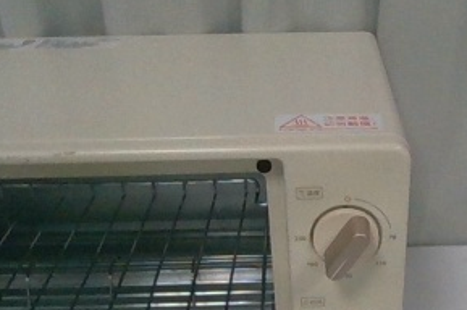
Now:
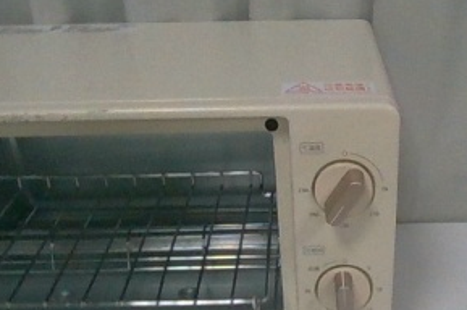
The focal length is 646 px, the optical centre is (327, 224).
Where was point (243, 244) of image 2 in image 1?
[234, 278]
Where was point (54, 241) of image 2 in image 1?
[24, 274]
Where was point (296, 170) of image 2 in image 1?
[292, 217]
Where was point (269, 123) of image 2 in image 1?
[261, 164]
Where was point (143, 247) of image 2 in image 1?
[123, 282]
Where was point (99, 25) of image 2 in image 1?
[76, 36]
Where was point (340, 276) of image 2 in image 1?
out of view
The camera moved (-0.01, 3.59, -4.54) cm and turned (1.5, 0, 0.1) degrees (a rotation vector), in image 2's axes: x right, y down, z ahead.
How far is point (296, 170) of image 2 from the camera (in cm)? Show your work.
In image 1: (292, 217)
Lens distortion: small
Without the rotation = (292, 217) rotated by (-1.5, 0, -0.1) degrees = (292, 234)
Parallax in y = 234 - 170 = 64 px
Pixels from centre = 234 - 224 = 10 px
Depth = (focal length * move down - pixels from centre * move ahead) / parallax = (646 * 3.59 - 10 * (-4.54)) / 64 = (2319.14 - (-45.4)) / 64 = 2364.54 / 64 = 36.9 cm
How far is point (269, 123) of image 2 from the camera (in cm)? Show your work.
In image 1: (261, 164)
Lens distortion: small
Without the rotation = (261, 164) rotated by (-1.5, 0, -0.1) degrees = (261, 181)
Parallax in y = 181 - 123 = 58 px
Pixels from centre = 181 - 224 = -43 px
Depth = (focal length * move down - pixels from centre * move ahead) / parallax = (646 * 3.59 - (-43) * (-4.54)) / 58 = (2319.14 - 195.22) / 58 = 2123.92 / 58 = 36.6 cm
